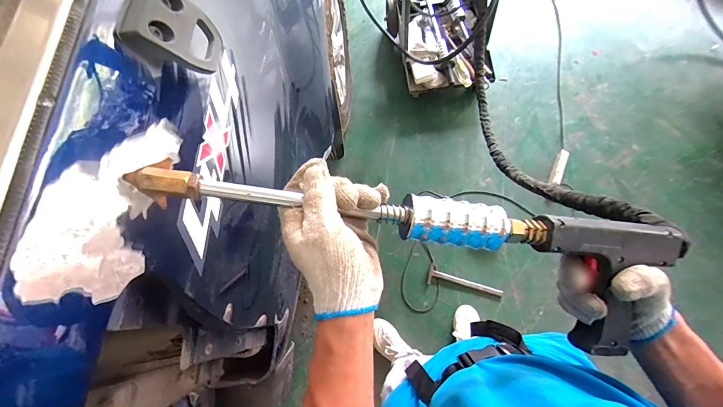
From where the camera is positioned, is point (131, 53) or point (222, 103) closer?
point (131, 53)

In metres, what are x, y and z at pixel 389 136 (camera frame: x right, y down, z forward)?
(0.135, -0.324, 1.579)

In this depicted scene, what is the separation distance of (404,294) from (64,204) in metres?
1.274

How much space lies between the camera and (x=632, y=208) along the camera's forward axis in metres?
0.478

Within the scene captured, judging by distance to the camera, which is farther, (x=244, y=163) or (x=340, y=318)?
(x=244, y=163)

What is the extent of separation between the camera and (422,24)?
153.2 cm

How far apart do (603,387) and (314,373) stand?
32.1 centimetres

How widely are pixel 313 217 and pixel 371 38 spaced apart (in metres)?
1.595

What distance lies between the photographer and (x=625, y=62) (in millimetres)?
1393

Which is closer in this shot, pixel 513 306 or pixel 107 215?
pixel 107 215

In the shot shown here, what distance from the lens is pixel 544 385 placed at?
328 millimetres

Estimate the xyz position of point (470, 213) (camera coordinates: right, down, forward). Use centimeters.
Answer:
(10.7, 0.9, 31.8)

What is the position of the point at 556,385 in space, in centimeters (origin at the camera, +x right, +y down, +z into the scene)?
(19.8, 18.6, 33.2)

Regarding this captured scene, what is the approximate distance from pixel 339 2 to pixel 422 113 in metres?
0.615

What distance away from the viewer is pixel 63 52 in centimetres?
25.5

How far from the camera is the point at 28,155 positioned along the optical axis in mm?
230

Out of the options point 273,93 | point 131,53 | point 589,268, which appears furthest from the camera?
point 273,93

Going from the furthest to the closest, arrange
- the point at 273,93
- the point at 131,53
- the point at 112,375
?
the point at 273,93, the point at 112,375, the point at 131,53

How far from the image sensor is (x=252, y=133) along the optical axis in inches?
19.76

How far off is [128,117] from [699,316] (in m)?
1.833

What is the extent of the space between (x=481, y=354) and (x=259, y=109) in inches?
19.64

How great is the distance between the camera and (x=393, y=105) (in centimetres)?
166.4

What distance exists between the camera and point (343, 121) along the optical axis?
4.424 ft
